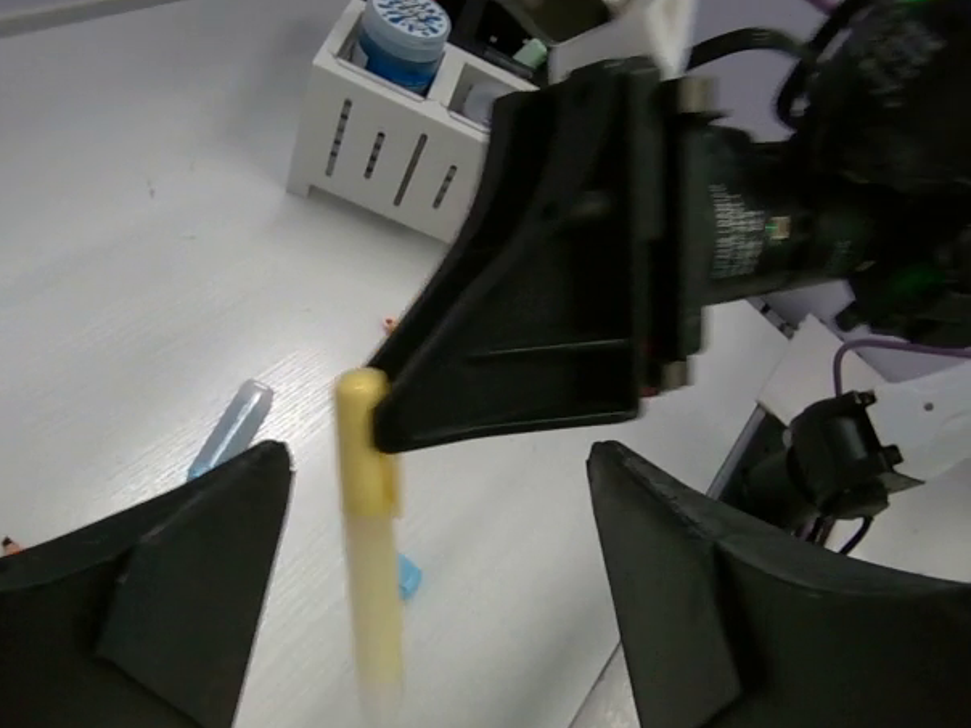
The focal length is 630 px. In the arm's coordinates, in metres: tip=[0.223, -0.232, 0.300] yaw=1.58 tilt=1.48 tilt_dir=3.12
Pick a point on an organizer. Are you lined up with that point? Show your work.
Organizer: pixel (394, 150)
Spot straight below the gripper: (381, 527)
Offset right in the picture ≈ 0.018 m
Offset up in the picture ≈ 0.356 m
Picture right, in the arm's axes = (cos(yaw), sin(yaw)) = (cos(1.58), sin(1.58)) = (-0.009, 1.000)
Picture up, in the arm's axes = (-sin(yaw), cos(yaw)) = (-1.000, -0.009)
Move = offset right × picture right + offset up × picture up = 0.018 × (-0.009, 1.000) + 0.356 × (-1.000, -0.009) = (-0.356, 0.015) m
Target = tip + move = (0.223, -0.232) + (-0.356, 0.015) = (-0.133, -0.217) m
Length of the move = √((-0.356)² + 0.015²) = 0.356 m
Lined up (within 0.02 m)? 0.356 ≥ 0.02, so no
